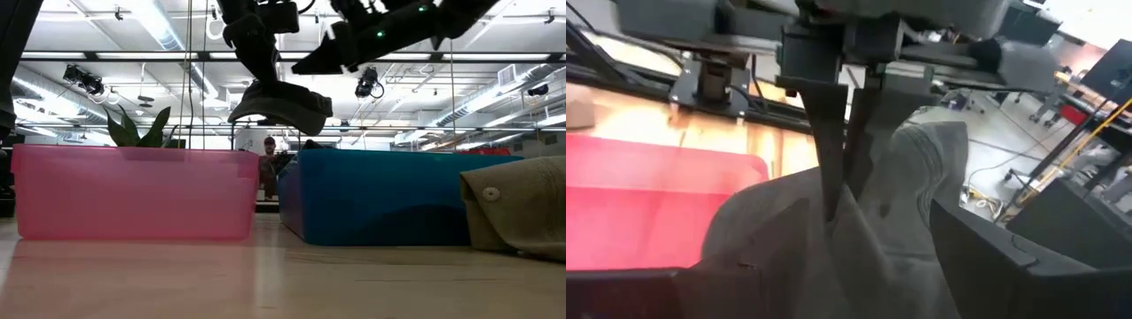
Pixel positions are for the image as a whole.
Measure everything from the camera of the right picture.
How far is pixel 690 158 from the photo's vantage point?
1.126ft

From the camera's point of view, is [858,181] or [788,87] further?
[858,181]

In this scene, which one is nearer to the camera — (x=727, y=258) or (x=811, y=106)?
(x=727, y=258)

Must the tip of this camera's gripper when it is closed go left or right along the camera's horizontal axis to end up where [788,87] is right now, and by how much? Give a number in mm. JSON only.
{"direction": "left", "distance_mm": 33}

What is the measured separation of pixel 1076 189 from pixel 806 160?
6.602 ft

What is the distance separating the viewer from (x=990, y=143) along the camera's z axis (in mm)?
3529

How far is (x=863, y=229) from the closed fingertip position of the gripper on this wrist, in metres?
0.037

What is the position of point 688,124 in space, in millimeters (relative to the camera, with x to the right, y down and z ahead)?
(-260, -60, 468)

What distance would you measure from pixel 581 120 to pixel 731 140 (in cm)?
19.0

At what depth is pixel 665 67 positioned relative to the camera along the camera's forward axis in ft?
1.843

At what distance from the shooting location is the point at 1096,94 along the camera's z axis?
2324mm

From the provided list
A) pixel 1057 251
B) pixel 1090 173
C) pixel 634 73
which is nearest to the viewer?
pixel 634 73

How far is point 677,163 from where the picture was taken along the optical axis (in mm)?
342

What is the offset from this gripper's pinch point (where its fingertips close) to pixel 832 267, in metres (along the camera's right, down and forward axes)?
(-0.017, 0.034, 0.031)

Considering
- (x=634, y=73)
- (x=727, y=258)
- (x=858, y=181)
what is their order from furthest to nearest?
(x=634, y=73) > (x=858, y=181) > (x=727, y=258)

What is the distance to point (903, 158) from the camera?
0.523ft

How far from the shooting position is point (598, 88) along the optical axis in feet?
1.462

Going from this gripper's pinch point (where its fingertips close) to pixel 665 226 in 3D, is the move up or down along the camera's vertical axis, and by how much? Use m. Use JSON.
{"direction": "down", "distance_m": 0.055}

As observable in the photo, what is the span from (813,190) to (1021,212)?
227.5 centimetres

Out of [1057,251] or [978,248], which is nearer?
[978,248]

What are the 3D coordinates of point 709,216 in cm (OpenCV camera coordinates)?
(-17.0, 6.9, 35.5)

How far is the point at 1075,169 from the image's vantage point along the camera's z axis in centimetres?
277.0

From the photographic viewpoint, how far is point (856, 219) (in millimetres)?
142

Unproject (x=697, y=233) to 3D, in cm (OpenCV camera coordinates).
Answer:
(-17.3, 8.4, 33.1)

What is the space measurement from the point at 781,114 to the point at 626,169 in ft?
0.976

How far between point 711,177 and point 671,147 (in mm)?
62

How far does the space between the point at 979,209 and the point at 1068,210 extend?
630 mm
